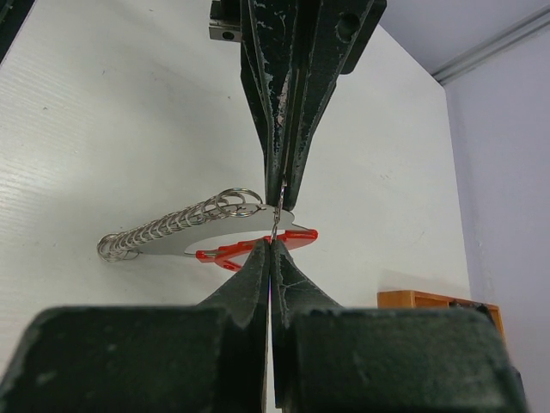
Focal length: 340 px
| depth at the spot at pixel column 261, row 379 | 61 millimetres |
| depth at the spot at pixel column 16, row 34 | 244 millimetres |
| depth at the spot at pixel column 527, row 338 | 521 millimetres |
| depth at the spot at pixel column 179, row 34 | 336 millimetres |
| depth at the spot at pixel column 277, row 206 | 152 millimetres |
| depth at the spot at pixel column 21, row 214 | 218 millimetres |
